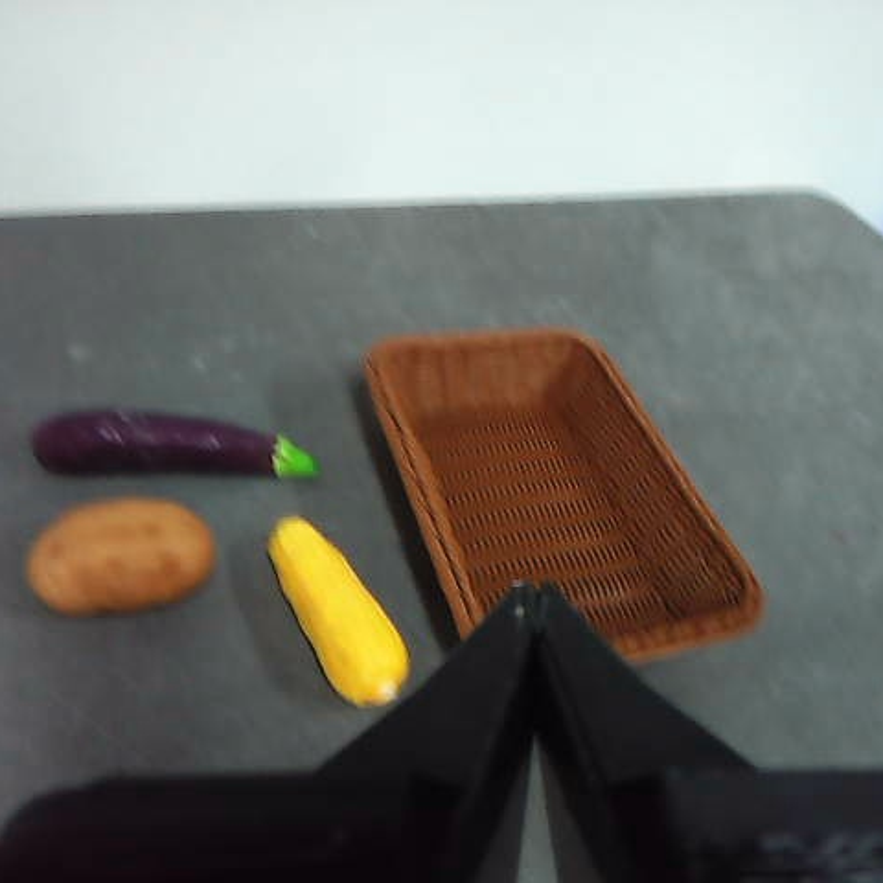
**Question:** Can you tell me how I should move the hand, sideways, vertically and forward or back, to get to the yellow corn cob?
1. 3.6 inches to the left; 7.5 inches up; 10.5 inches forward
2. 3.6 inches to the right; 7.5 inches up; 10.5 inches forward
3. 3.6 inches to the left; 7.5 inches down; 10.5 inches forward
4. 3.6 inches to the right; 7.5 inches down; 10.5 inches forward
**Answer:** 3

